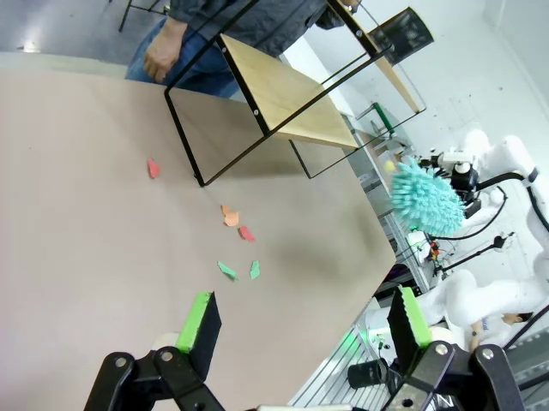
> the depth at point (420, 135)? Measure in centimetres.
339.2cm
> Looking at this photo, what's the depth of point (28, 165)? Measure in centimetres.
28.4cm
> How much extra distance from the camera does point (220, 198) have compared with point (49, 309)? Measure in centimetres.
28.7cm
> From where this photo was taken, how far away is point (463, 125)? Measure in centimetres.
308.5cm
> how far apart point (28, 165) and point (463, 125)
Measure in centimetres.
387.4cm
